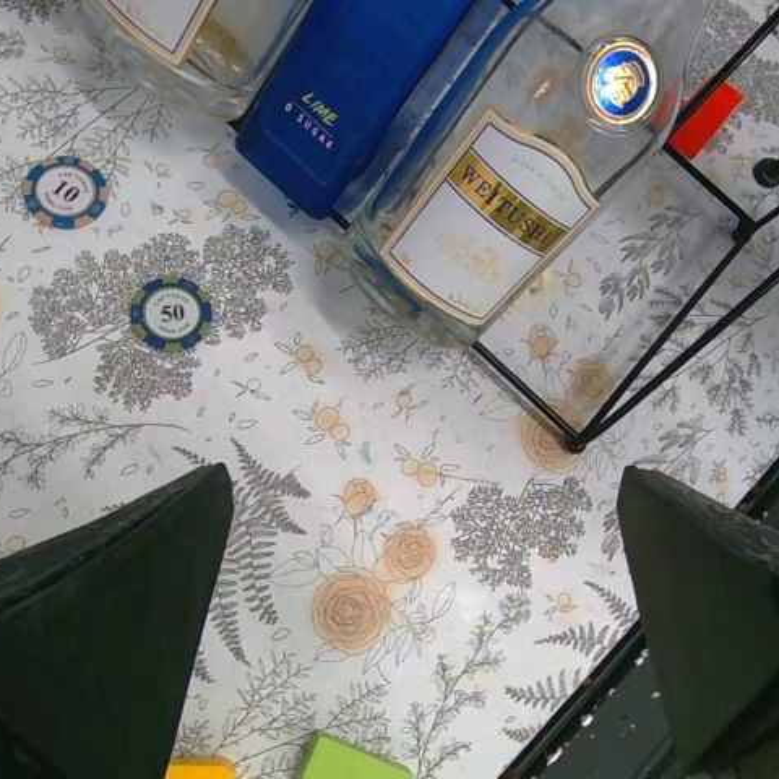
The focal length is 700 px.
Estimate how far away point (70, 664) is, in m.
0.08
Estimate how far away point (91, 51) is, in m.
0.38
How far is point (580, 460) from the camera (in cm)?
40.1
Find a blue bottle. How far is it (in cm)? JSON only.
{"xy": [365, 47], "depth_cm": 30.8}
